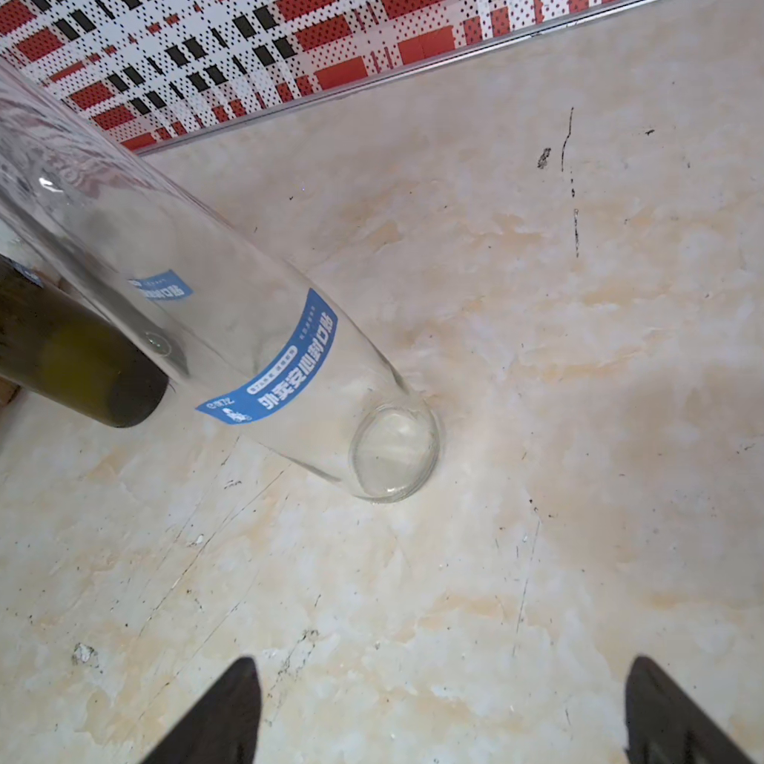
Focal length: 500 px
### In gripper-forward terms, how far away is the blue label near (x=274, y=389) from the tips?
0.131 m from the fingertips.

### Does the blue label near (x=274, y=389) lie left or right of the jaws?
Left, no doubt.

